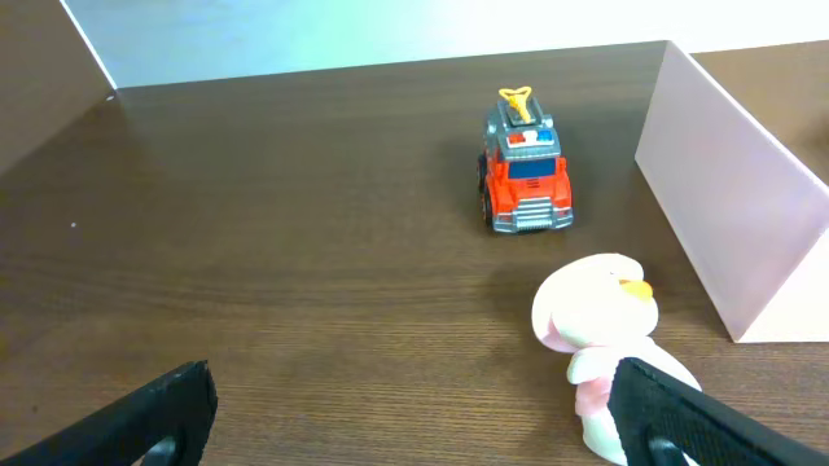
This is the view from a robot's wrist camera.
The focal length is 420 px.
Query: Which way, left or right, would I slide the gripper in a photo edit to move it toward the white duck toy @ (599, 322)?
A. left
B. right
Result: B. right
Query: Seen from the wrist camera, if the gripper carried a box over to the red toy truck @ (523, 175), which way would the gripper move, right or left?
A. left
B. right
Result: B. right
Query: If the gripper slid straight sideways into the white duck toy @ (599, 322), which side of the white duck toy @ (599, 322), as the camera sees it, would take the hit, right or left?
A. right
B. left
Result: B. left
